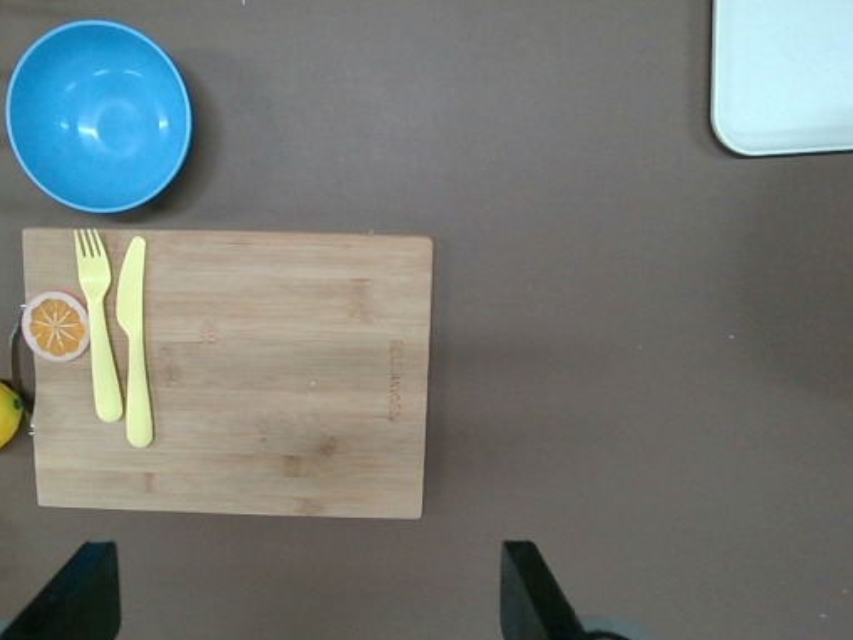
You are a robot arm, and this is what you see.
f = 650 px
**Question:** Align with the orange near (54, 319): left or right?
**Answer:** Easy: left.

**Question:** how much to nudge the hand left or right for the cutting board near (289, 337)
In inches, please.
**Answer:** 1.6 in left.

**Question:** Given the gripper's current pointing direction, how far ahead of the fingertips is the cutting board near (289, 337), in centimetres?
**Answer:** 36.3 cm along the approach axis.

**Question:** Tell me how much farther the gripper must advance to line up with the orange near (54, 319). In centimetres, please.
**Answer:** Approximately 36.3 cm.

